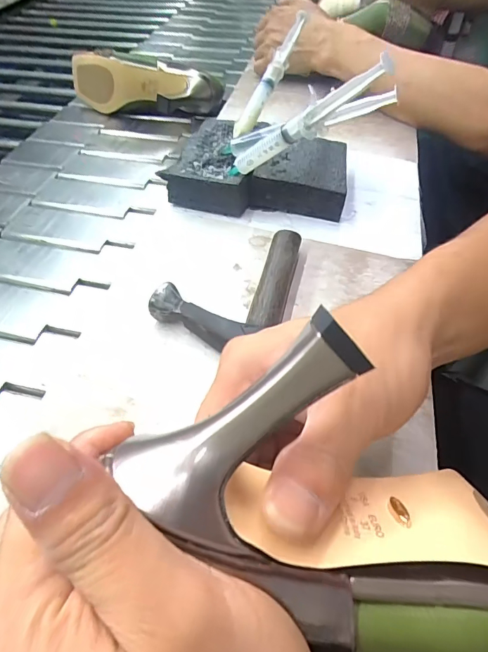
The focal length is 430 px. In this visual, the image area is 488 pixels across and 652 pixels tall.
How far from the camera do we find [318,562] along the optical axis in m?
0.136

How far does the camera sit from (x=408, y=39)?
0.627 metres

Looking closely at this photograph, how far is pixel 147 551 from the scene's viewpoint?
11.1 cm

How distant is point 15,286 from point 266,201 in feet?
0.869

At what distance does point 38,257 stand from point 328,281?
0.313 meters

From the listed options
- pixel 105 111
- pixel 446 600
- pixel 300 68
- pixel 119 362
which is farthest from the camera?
pixel 105 111

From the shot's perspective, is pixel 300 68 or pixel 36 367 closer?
pixel 36 367

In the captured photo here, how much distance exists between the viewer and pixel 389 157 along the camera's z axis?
0.482m

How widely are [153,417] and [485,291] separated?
0.203m

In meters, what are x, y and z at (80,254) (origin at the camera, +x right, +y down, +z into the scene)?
(-0.178, -0.078, 0.464)

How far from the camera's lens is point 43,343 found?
0.381m

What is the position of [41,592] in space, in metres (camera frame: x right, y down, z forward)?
(-0.052, 0.069, 0.110)

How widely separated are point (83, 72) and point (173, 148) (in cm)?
21.0

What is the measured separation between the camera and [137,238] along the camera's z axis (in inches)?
18.70

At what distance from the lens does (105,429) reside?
162 millimetres

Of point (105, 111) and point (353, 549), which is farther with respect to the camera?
point (105, 111)

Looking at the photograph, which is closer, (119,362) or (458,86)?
(119,362)

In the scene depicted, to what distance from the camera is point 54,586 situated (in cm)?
11.1

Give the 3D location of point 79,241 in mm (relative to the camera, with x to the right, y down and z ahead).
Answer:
(-184, -94, 474)

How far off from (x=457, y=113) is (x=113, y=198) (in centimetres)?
42.2

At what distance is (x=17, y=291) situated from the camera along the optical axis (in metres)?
0.426

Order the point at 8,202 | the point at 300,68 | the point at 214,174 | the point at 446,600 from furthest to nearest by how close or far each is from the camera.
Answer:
the point at 300,68 → the point at 8,202 → the point at 214,174 → the point at 446,600

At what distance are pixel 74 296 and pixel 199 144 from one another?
197 millimetres
